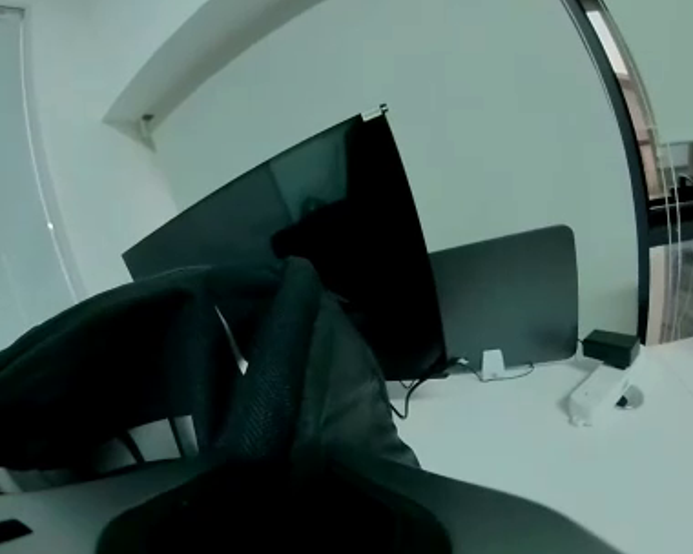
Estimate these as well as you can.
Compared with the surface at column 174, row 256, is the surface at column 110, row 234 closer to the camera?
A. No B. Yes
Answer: A
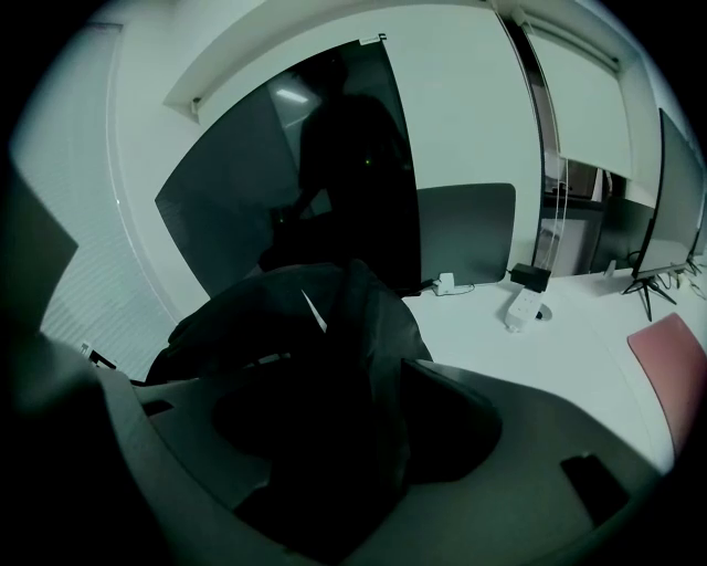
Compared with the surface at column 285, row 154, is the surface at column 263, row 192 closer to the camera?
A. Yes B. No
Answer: B
